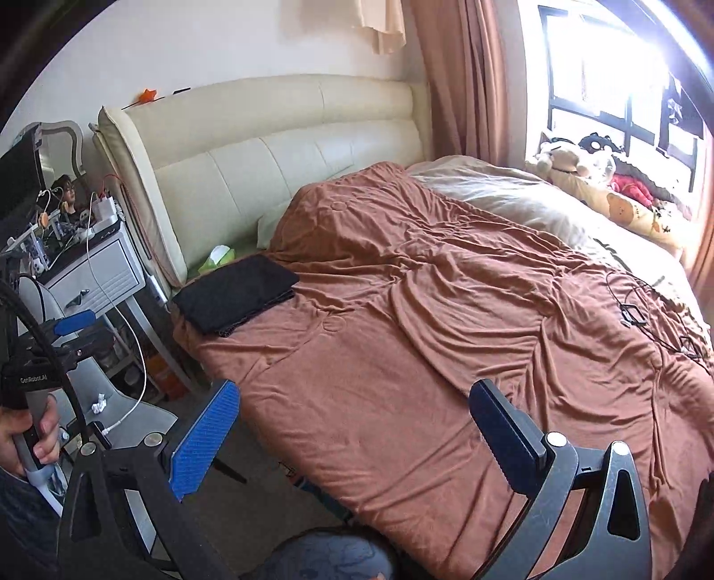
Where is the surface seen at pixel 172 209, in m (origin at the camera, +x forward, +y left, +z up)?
(0.675, 0.545, 0.282)

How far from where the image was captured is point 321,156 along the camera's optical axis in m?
1.06

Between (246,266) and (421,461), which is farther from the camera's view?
(246,266)

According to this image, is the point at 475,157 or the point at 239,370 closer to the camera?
the point at 239,370

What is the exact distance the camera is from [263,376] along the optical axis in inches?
18.19

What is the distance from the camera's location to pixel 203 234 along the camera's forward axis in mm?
765

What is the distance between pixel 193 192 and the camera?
71.7 cm

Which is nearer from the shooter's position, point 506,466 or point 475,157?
point 506,466

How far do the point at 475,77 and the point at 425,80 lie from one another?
30.3 centimetres

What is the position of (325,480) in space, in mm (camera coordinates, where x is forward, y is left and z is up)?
(327, 40, -242)

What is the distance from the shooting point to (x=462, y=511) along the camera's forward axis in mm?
264

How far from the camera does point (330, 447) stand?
35.9 centimetres

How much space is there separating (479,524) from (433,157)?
1715 millimetres

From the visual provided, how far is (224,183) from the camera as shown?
30.85 inches

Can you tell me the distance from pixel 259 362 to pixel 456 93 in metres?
1.60

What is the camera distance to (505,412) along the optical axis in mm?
84

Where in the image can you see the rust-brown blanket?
(446, 322)

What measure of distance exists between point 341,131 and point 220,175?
25.14 inches
